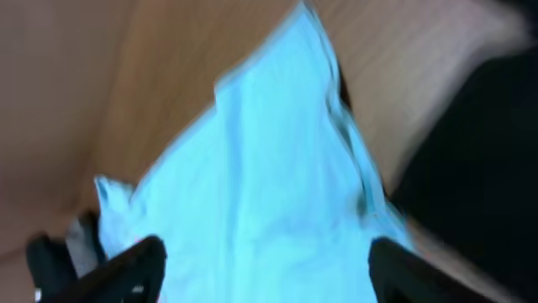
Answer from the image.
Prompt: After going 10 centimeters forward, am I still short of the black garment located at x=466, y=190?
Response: Nope

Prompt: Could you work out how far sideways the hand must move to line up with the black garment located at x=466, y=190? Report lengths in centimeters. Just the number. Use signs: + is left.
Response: -10.8

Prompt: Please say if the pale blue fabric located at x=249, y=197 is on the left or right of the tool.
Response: left

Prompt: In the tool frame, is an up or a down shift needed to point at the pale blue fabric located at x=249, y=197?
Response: down

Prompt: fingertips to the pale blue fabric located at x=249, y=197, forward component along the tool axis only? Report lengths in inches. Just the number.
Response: 6.0

